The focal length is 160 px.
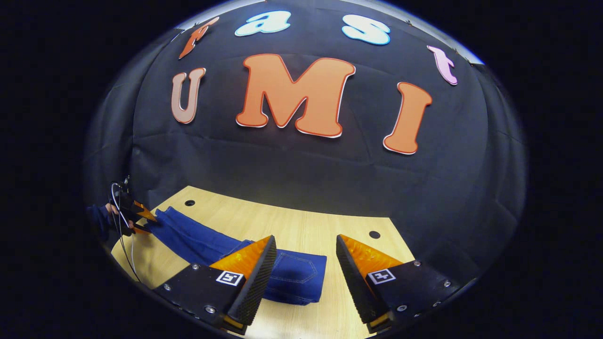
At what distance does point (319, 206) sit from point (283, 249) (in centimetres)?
30.1

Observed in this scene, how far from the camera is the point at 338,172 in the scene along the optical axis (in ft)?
1.870

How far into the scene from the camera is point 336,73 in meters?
0.365

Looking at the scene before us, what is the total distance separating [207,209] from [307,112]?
25.73 inches

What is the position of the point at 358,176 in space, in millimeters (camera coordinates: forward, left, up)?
(570, -220, -14)

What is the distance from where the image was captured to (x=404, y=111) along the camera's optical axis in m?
0.404

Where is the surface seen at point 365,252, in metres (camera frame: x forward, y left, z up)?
(0.105, -0.053, -0.076)

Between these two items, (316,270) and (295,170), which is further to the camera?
(295,170)

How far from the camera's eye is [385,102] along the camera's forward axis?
400mm

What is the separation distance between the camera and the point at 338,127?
469 millimetres

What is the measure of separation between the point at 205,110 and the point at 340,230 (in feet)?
2.672

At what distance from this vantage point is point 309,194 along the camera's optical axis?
647mm

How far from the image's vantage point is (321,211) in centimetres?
70.2

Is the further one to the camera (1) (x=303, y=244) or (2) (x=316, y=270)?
(1) (x=303, y=244)

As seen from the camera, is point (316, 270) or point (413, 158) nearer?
point (316, 270)

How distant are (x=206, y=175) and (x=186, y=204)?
8.38 inches

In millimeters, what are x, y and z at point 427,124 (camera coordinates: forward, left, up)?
(409, -487, 216)

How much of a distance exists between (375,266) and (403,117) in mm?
546

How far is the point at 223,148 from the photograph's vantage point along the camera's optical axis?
0.569 m

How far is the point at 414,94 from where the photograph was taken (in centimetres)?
35.7

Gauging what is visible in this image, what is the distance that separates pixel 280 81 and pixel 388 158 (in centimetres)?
49.9
